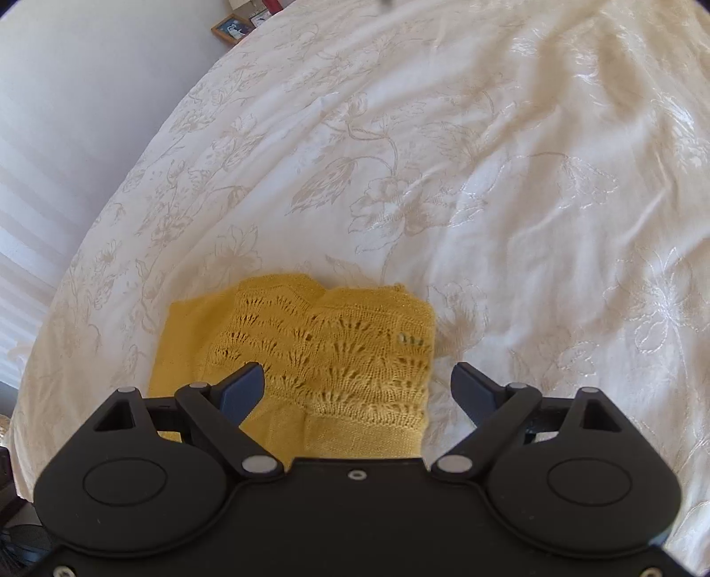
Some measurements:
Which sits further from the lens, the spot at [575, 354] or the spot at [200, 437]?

That would be the spot at [575, 354].

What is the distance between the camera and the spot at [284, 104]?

Roughly 0.346 meters.

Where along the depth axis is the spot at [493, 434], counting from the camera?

Somewhere near 0.065 meters.

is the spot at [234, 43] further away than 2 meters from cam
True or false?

false

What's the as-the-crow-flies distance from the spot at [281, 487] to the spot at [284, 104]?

0.403 meters

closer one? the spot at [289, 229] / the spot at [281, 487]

Looks like the spot at [281, 487].

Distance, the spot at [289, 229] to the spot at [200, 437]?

Approximately 0.195 meters.

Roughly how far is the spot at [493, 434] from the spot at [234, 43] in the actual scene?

The distance is about 1.665 meters.

